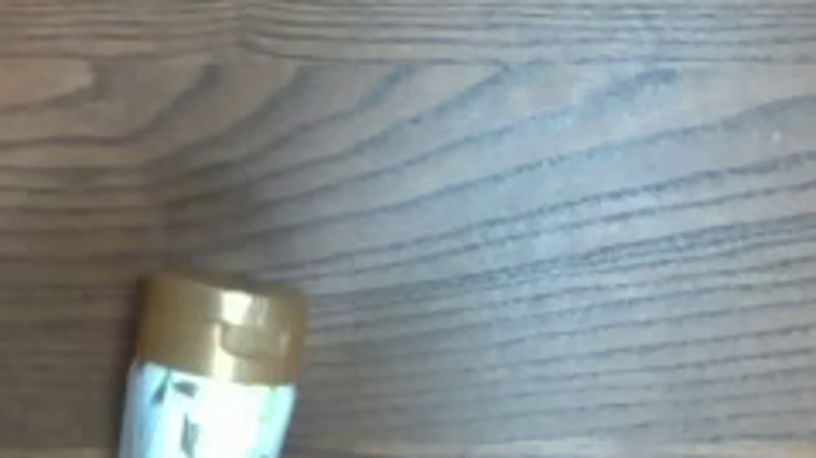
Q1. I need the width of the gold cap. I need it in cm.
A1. 2.7 centimeters

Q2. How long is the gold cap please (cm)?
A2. 4.6 centimeters

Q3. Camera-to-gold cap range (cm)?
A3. 30.2 centimeters

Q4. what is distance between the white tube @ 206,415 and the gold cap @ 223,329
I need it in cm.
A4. 2.3 centimeters

